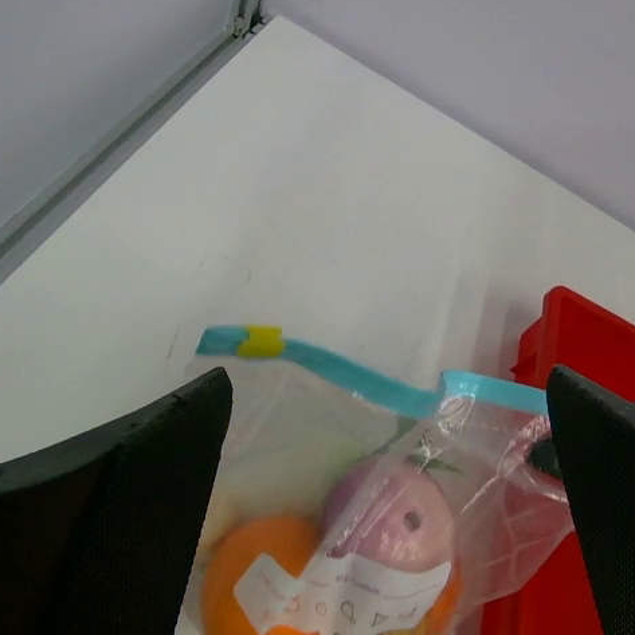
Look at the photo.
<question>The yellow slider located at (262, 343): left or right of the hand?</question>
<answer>Left.</answer>
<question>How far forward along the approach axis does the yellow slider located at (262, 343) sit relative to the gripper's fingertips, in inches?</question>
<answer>6.8 in.</answer>
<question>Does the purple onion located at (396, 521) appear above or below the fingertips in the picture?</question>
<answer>Below.</answer>
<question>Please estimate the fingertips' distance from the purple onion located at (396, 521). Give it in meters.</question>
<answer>0.144 m.</answer>
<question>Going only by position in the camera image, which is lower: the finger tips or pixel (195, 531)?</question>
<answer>Pixel (195, 531).</answer>
